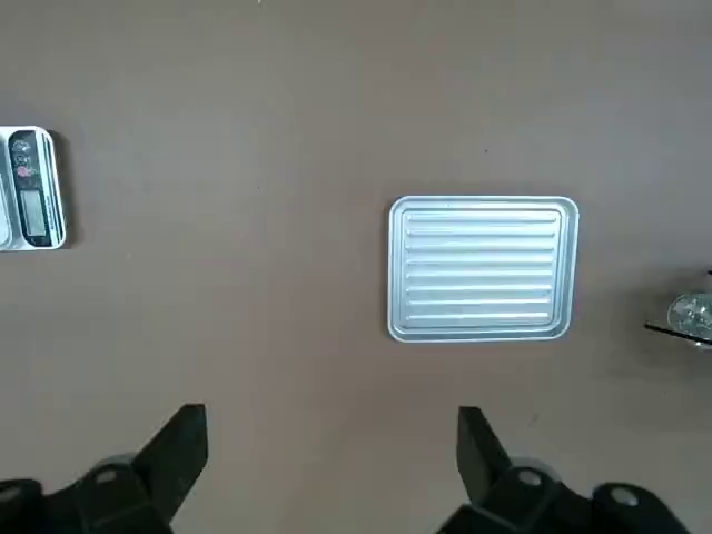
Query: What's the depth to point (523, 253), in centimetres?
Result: Around 59.1 centimetres.
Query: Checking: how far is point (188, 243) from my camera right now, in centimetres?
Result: Around 56.2 centimetres.
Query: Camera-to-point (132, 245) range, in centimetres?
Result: Around 55.8 centimetres.
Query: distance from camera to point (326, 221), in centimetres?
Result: Around 56.9 centimetres.
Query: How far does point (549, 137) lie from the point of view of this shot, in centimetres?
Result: Around 56.8 centimetres.
